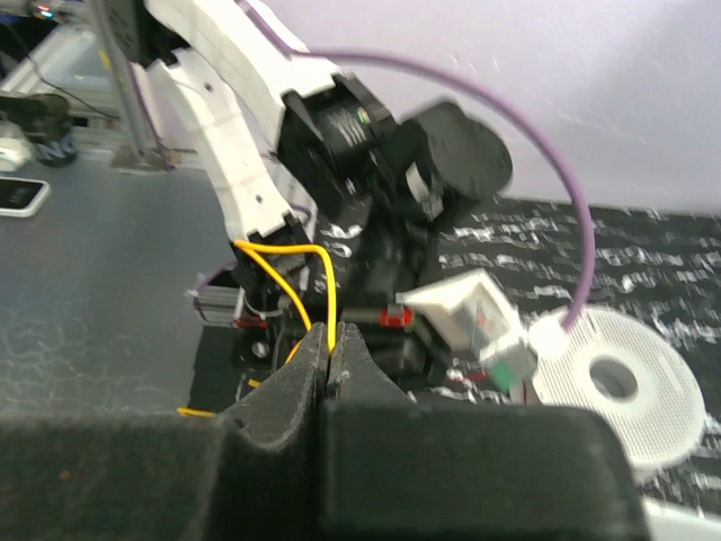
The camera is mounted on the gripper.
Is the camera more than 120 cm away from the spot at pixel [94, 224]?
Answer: no
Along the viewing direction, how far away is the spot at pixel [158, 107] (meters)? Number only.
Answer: 0.779
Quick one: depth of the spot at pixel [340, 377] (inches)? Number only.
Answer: 3.8
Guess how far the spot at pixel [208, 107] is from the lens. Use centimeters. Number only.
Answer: 47.7
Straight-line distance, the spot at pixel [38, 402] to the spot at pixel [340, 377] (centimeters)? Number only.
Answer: 58.5
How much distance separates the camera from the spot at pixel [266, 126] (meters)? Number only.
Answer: 0.360
